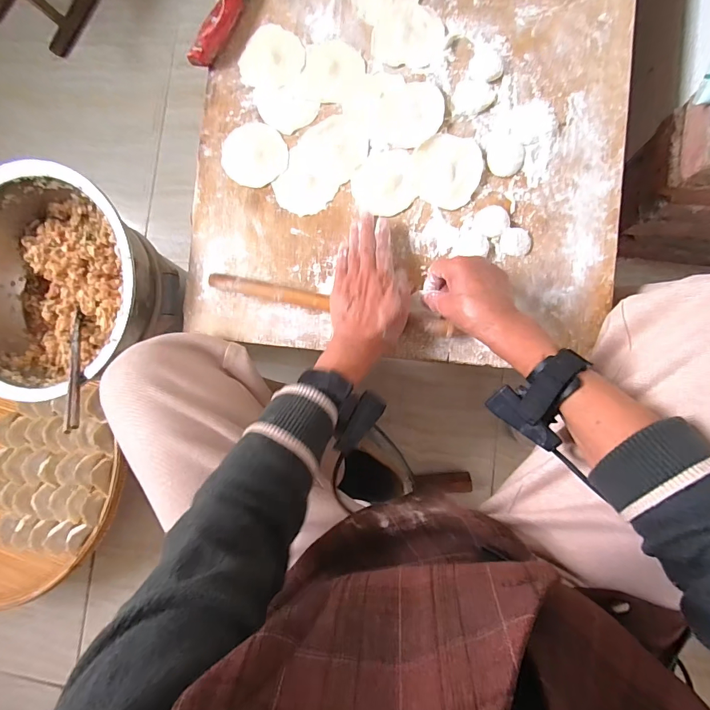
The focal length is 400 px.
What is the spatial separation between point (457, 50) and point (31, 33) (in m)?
1.05

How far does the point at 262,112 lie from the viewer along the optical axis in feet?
1.69

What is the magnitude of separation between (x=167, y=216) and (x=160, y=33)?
0.45 metres

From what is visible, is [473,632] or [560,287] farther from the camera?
[560,287]

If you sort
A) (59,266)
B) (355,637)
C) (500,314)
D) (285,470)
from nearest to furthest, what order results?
(355,637), (285,470), (500,314), (59,266)

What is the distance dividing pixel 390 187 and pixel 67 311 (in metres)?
0.48

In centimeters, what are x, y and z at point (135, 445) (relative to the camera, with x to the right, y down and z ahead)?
(-23.4, 9.6, 42.2)

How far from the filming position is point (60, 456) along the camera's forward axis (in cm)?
73.6

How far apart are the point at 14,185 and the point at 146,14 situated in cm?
76.0

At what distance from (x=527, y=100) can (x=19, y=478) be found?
1.03 m

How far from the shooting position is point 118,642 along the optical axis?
0.20 meters

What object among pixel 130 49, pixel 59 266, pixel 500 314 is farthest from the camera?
pixel 130 49

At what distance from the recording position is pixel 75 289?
21.81 inches

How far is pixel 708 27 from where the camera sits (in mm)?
503

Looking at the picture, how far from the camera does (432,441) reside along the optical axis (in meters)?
0.79

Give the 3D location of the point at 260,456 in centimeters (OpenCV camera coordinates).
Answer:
(-7.8, 8.4, 32.8)

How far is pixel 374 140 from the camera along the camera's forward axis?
494 millimetres

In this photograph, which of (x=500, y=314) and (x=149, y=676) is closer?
(x=149, y=676)

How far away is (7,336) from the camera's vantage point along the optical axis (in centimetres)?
57.2

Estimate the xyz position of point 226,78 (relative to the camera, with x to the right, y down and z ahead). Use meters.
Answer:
(-0.171, -0.367, 0.525)

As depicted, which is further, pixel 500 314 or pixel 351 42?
pixel 351 42

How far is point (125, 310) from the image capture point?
476mm

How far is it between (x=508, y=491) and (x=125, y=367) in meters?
0.43
